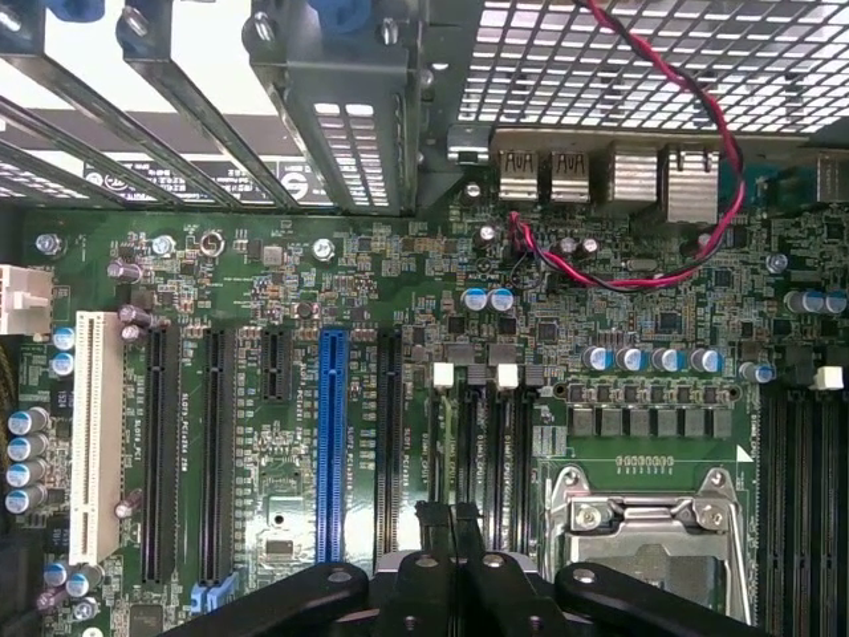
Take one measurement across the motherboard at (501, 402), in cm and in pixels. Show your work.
Physical size ≈ 27.0 cm
Edge pixels: (29, 414), (760, 396)
Size in pixels = √((760 - 29)² + (414 - 396)²) = 731 px
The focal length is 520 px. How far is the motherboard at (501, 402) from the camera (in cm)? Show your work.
Distance from the camera = focal length · physical size / size in pixels = 520 · 27.0 / 731 = 19.2 cm
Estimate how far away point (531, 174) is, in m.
0.179
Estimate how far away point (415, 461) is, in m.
0.193
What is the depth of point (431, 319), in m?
0.194
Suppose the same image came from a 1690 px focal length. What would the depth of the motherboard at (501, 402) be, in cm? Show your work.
Distance from the camera = focal length · physical size / size in pixels = 1690 · 27.0 / 731 = 62.4 cm
